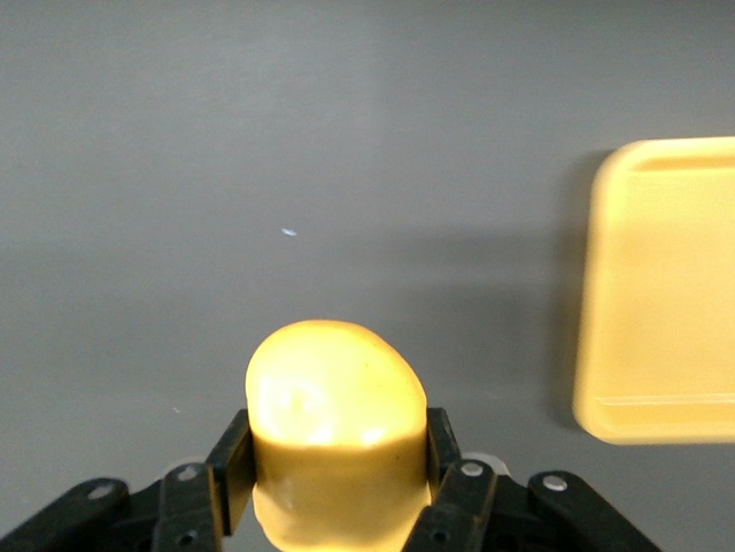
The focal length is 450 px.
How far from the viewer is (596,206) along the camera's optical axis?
368 mm

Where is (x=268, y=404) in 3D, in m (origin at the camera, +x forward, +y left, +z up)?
(0.137, 0.032, -0.038)

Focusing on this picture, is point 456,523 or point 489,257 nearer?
point 456,523

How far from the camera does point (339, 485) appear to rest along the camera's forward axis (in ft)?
0.438

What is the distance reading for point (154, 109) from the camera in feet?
1.167

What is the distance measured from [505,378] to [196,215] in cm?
31.4

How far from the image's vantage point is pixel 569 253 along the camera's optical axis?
0.380m

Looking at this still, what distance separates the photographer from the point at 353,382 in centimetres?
13.8

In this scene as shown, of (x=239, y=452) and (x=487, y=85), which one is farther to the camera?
(x=487, y=85)

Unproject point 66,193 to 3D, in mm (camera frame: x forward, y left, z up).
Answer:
(377, 260, 74)

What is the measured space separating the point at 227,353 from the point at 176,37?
10.51 inches

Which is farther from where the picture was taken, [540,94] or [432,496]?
[540,94]

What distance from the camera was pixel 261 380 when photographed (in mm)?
141

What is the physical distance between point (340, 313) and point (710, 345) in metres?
0.334

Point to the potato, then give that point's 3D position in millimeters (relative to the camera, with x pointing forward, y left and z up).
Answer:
(334, 391), at (136, 11, -34)

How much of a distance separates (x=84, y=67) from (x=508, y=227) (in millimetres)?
365

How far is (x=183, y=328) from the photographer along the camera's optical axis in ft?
1.341

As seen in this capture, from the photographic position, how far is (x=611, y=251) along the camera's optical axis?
0.350m
